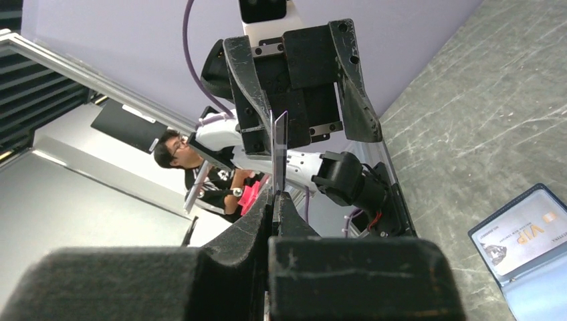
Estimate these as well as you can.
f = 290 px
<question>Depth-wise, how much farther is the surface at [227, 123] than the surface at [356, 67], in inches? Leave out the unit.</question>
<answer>10.1</answer>
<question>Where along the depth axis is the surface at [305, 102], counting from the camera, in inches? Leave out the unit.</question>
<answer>10.1</answer>
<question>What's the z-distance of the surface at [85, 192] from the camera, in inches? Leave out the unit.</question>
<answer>114.4</answer>
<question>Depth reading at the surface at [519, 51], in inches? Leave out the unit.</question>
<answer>17.7</answer>
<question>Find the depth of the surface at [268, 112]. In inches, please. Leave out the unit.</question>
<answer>7.9</answer>
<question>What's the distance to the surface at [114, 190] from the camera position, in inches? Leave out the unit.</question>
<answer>119.3</answer>
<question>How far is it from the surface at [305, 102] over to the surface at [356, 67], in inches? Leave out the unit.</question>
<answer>2.1</answer>
